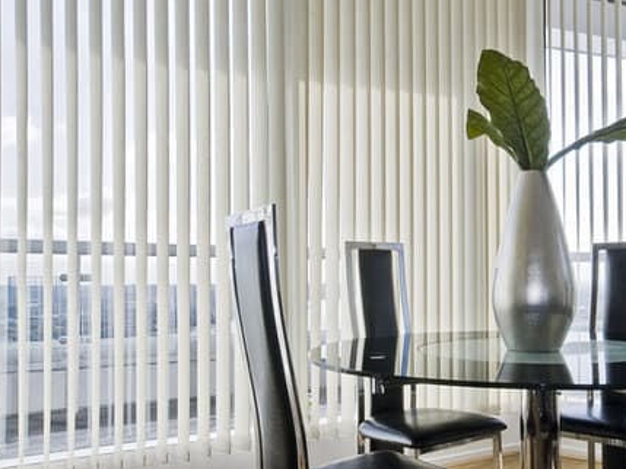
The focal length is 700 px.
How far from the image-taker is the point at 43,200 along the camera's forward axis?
2713mm

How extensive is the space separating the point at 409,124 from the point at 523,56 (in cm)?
100

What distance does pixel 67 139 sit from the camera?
9.08 feet

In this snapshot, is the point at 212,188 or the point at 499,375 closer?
the point at 499,375

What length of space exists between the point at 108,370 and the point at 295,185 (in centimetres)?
111

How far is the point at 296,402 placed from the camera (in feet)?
4.59

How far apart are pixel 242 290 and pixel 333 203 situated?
1.81 metres

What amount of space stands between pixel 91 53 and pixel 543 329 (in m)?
1.98

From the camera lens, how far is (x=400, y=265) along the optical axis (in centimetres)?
285

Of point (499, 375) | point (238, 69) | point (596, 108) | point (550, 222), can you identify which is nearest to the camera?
point (499, 375)

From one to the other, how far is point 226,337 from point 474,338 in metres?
1.11

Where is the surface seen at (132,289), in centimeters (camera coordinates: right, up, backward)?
(-68, -22, -282)

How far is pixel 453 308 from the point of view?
3.64 meters

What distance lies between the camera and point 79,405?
2.71m

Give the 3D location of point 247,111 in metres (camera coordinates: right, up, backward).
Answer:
(-0.26, 0.52, -3.12)

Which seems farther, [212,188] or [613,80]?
[613,80]

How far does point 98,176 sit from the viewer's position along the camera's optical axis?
9.19ft

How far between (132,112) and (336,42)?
3.42 feet

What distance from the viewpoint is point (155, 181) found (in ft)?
9.52

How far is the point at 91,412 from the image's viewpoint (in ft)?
8.86

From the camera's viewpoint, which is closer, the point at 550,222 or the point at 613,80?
the point at 550,222

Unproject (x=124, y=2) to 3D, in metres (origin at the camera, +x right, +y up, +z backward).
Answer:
(-0.69, 0.88, -2.92)

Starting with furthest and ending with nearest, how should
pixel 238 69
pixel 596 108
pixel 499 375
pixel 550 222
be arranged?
1. pixel 596 108
2. pixel 238 69
3. pixel 550 222
4. pixel 499 375
